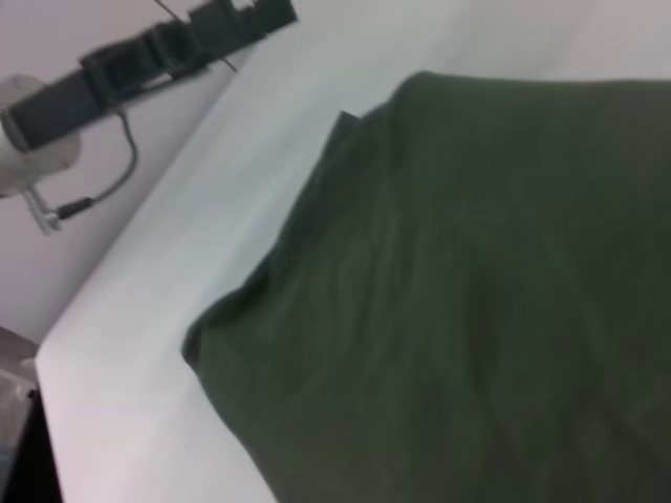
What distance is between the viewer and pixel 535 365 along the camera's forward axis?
229mm

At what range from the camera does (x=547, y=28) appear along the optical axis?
364 mm

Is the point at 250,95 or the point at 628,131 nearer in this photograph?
the point at 628,131

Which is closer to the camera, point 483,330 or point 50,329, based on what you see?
point 483,330

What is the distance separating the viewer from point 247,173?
22.77 inches

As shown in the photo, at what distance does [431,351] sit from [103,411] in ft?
1.166

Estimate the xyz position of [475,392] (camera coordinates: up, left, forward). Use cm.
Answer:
(-5.2, -5.0, 24.0)

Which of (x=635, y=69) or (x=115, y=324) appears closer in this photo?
(x=635, y=69)

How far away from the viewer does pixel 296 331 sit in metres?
0.344

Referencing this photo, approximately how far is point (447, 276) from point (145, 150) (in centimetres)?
56.0

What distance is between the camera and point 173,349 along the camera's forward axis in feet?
1.610

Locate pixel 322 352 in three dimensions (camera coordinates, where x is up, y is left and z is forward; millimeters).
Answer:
(-49, 10, 319)

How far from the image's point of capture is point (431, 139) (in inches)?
13.09

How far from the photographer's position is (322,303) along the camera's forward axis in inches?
13.63

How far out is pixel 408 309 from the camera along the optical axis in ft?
0.982

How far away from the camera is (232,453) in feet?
1.183

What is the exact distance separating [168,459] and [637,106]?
13.08 inches

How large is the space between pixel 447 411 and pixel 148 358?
335mm

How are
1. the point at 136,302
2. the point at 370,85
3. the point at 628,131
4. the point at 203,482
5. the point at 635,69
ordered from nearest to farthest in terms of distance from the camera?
the point at 628,131
the point at 635,69
the point at 203,482
the point at 370,85
the point at 136,302

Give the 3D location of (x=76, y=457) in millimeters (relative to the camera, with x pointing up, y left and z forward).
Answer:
(-162, 213, 515)

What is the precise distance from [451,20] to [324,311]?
24.3cm

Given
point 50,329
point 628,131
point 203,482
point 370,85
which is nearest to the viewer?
point 628,131

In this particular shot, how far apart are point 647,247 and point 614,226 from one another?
0.016 metres
